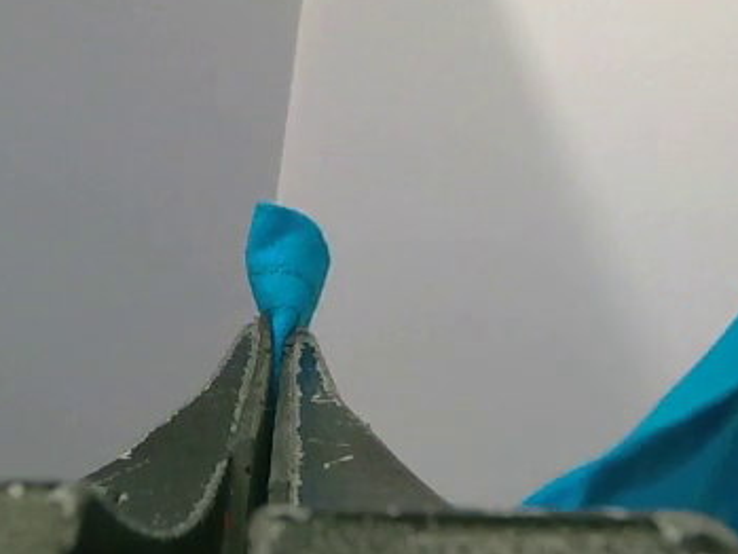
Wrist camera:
Q1. Estimate how far from the lens the point at (x=168, y=218) is. Answer in m. Round it. Number only.
A1. 0.99

Q2. Report the depth value at the point at (x=204, y=267). Answer in m. Round it. Number only.
A2. 1.06

Q3. Q: distance between the point at (x=466, y=132) and the point at (x=161, y=220) in m? Round it. Number only.
A3. 0.38

Q4. What's the depth to the point at (x=732, y=3) in m? Round it. Number only.
A4. 0.81

